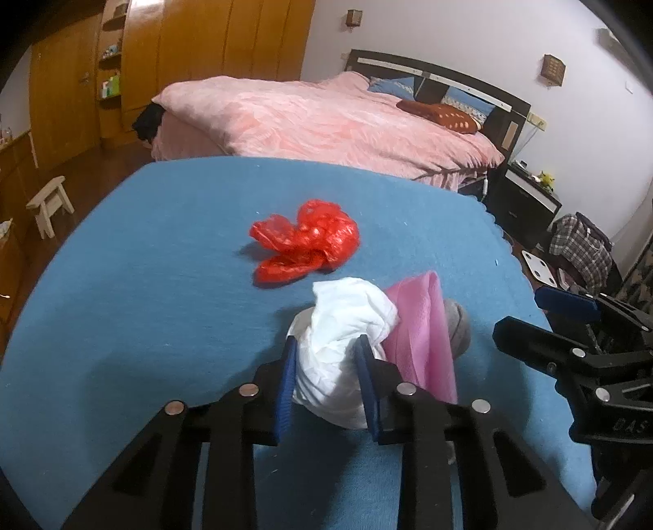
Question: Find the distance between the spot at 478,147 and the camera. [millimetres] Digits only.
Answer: 1094

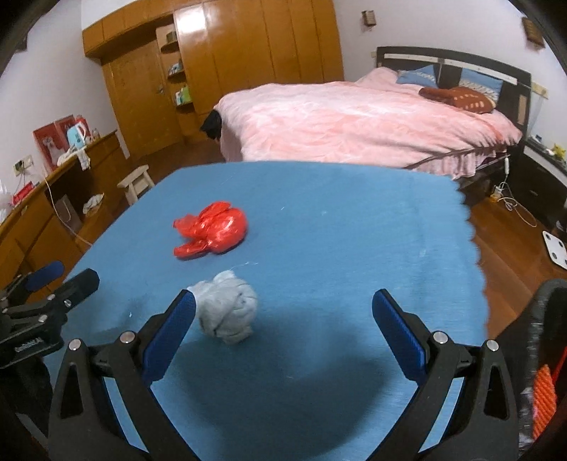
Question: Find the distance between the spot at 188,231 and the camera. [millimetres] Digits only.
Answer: 227

